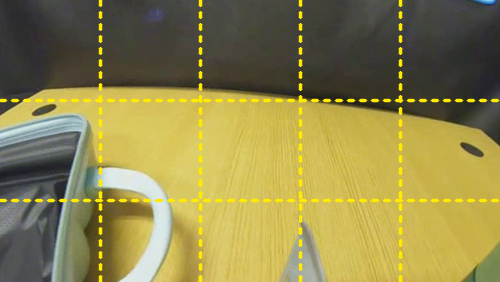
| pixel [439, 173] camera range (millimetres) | 336 |
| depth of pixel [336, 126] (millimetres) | 446 |
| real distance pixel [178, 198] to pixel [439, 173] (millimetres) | 349 |
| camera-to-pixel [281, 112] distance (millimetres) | 480 |
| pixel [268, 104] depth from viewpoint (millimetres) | 518 |
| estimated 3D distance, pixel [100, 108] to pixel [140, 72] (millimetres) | 126 |
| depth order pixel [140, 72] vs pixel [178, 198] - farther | pixel [140, 72] |
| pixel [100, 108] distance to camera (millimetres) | 472 |
